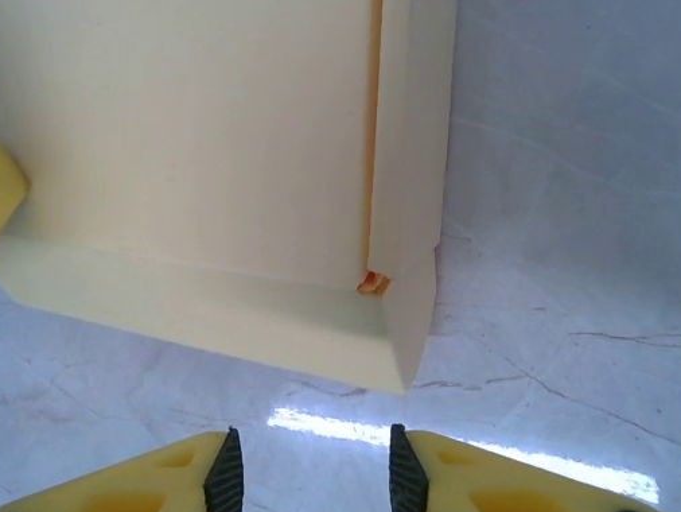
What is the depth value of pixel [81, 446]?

Close to 21.0 centimeters.

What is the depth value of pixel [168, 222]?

Close to 11.0 centimeters.

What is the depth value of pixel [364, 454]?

Close to 15.6 centimeters.

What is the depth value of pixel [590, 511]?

Close to 6.4 centimeters.

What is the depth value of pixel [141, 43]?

Close to 10.1 centimeters.

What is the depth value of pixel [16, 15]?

Close to 11.4 centimeters.

